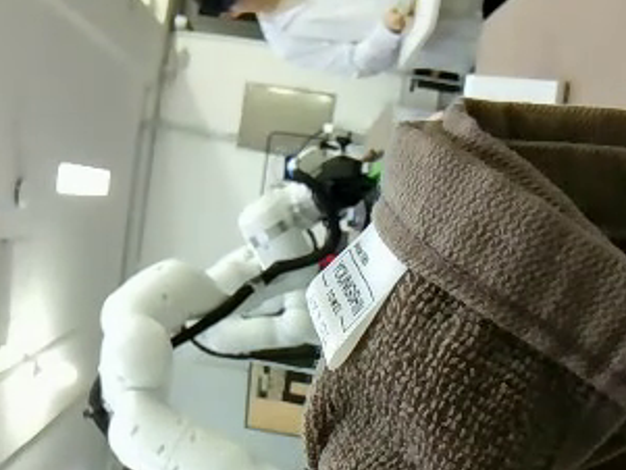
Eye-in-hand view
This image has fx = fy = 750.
Need depth of the surface at <500, 319> from the camera. (in millimetres)

about 105 millimeters

Is it more than 2000 millimeters from the camera to the surface at <177, 446>?

no

Order the surface at <416, 431> and the surface at <113, 82> by distance to the camera: which is closest?

the surface at <416, 431>

Let me know the depth of the surface at <379, 323>. (in millimetres)

about 114 millimeters

